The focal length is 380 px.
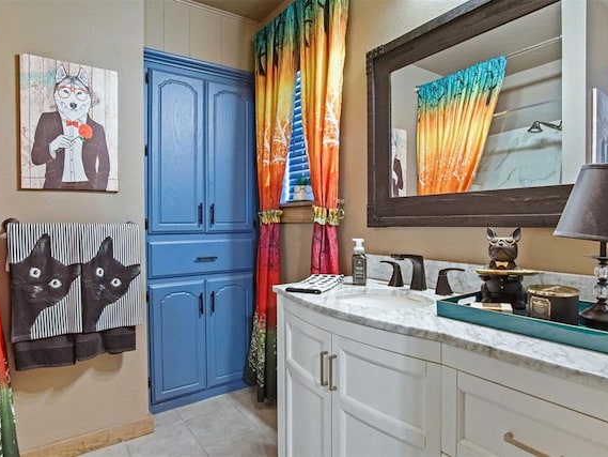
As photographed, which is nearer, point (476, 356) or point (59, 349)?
point (476, 356)

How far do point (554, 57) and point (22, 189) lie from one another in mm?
2270

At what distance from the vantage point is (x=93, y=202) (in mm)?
1990

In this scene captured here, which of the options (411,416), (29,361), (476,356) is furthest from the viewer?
(29,361)

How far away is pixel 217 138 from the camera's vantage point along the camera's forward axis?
8.46 ft

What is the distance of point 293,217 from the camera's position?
2476 mm

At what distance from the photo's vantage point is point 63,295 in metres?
1.82

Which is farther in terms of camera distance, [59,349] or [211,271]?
[211,271]

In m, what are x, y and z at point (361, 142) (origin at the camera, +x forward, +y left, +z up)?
(1.94, -0.30, 0.44)

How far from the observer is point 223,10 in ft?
8.56

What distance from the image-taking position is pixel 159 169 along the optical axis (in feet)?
7.81

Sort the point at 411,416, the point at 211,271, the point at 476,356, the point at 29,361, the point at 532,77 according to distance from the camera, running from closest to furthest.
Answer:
the point at 476,356
the point at 411,416
the point at 532,77
the point at 29,361
the point at 211,271

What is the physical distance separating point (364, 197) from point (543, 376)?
1.26 meters

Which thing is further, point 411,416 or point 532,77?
point 532,77

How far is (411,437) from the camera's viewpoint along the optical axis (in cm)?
104

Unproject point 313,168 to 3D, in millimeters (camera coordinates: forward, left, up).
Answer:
(2078, -53, 329)

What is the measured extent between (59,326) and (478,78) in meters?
2.13

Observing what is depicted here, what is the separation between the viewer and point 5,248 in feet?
5.88

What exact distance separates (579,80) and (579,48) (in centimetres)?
10

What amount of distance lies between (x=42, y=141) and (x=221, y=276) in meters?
1.28

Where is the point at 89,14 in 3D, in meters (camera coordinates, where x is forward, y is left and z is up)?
(1.97, 1.11, 1.10)

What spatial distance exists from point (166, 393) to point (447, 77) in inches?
92.6

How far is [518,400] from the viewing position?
2.65ft
